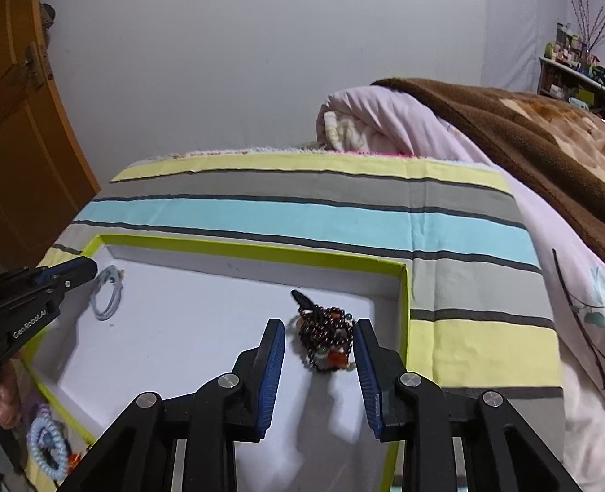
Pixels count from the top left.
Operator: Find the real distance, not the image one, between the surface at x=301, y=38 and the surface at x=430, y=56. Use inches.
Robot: 26.6 in
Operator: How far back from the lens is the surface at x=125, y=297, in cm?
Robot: 20.2 cm
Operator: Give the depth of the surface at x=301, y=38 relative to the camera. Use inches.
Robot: 36.7 in
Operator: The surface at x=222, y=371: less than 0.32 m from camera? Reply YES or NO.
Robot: YES
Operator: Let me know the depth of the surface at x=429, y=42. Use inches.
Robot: 39.4 in
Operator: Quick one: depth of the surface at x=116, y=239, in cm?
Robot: 22.0 cm
